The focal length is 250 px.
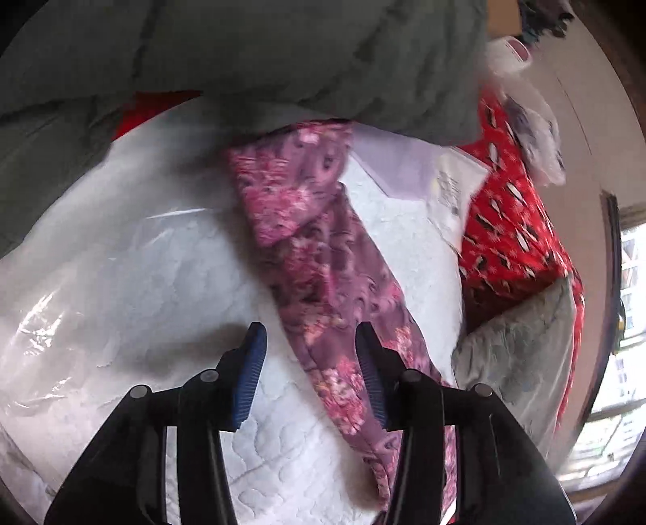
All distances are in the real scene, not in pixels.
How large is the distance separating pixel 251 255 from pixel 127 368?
0.302 feet

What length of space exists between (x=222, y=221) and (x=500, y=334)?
0.418 m

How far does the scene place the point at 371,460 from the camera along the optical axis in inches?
5.49

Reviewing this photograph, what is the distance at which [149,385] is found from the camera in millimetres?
90

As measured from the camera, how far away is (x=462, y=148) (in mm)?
351

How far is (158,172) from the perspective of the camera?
108mm

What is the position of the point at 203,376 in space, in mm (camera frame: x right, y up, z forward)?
(-38, -38, 72)

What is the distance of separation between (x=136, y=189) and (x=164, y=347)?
81 millimetres

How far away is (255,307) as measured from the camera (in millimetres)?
135

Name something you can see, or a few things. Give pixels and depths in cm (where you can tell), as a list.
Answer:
- grey pillow [521,355]: 29.1 cm
- white quilted bed [169,283]: 10.6 cm
- red patterned cover [513,226]: 35.0 cm
- dark green padded jacket [242,57]

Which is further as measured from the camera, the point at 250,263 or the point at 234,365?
the point at 250,263

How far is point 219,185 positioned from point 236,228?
0.090 feet

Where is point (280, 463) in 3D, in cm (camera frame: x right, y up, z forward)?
(-2.3, -12.5, 11.9)

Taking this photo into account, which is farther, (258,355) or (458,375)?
(458,375)

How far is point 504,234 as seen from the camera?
1.189ft

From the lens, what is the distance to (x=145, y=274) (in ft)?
0.325

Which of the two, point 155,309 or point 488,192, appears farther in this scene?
point 488,192

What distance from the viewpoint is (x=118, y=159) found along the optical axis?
0.302 ft
